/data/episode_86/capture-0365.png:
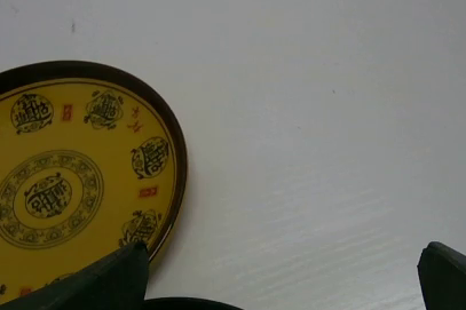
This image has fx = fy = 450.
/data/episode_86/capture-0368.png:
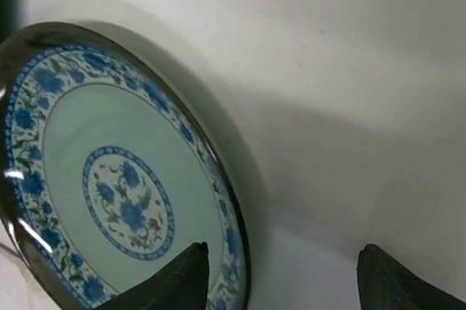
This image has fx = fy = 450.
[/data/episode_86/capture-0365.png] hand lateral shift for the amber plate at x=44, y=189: Left by 12.3 centimeters.
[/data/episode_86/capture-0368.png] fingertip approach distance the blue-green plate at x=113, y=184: 5.1 centimeters.
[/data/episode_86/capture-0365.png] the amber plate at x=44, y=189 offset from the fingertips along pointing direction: 6.9 centimeters.
